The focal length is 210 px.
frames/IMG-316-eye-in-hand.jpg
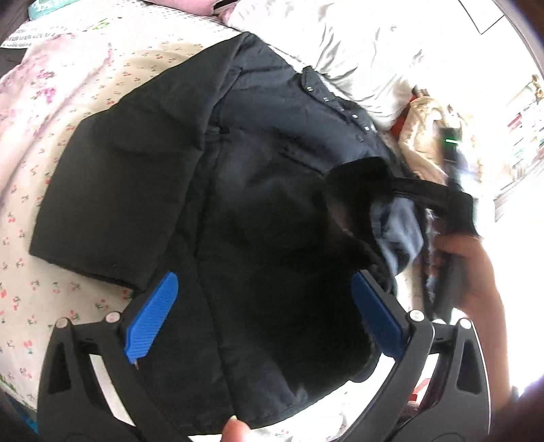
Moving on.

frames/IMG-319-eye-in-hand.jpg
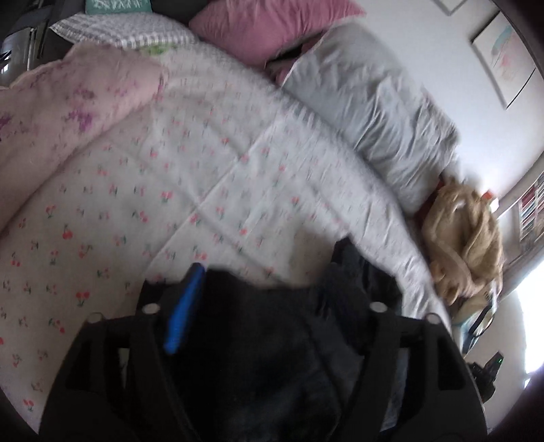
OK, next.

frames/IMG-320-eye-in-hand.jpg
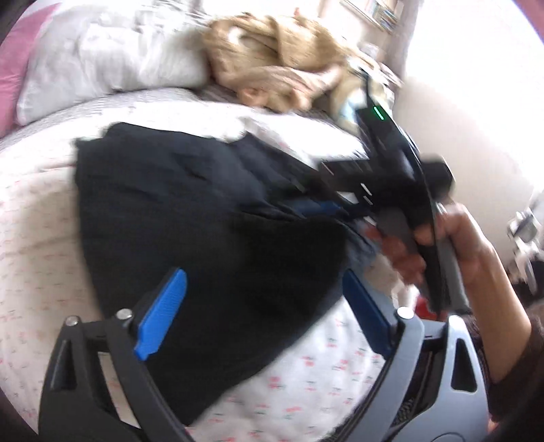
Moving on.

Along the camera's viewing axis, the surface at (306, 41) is 63 cm out.
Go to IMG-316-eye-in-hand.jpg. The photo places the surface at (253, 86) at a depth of 30 cm.
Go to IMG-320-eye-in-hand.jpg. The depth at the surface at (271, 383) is 19 cm.
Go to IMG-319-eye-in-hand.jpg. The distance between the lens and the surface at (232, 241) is 24 cm.
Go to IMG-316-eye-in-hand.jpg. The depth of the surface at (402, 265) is 33 cm.
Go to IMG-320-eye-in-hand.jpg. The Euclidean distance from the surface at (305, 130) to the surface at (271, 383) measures 66 cm.
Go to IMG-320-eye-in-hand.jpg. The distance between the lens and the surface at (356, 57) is 66 cm.
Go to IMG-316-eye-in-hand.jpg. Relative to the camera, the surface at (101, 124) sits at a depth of 17 cm.
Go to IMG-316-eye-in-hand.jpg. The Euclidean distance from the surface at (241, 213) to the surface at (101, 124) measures 20 cm.
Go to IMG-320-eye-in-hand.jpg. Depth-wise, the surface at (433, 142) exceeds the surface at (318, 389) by 143 cm.
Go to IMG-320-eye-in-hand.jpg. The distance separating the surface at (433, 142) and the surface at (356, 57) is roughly 170 cm.
